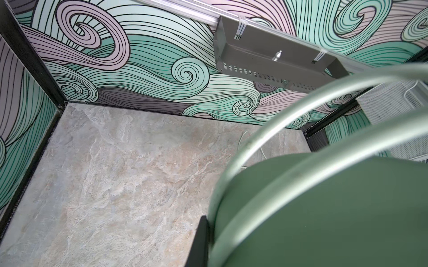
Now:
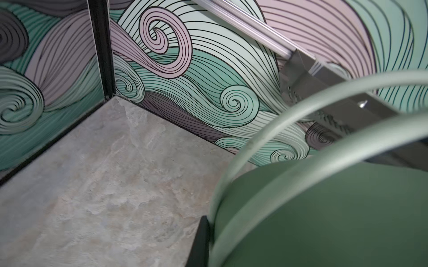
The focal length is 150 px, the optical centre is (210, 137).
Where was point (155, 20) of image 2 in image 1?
[74, 14]
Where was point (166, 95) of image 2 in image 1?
[119, 86]
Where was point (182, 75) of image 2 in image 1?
[127, 62]
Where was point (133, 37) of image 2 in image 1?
[58, 38]
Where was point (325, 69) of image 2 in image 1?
[249, 27]
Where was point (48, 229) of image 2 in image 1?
[71, 231]
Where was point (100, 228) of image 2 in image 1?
[112, 214]
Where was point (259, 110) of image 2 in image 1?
[210, 74]
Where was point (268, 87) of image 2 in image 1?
[210, 52]
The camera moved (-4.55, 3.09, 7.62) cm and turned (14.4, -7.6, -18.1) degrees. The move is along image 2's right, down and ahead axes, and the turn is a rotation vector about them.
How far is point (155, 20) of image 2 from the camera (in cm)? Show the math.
Same point in image 1: (74, 14)
Lens distortion: small, but non-square pixels can throw off triangulation
Depth ~ 40.2 cm
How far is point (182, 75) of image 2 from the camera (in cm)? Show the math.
Same point in image 1: (127, 62)
Lens distortion: small, but non-square pixels can throw off triangulation
Depth ~ 48.6 cm
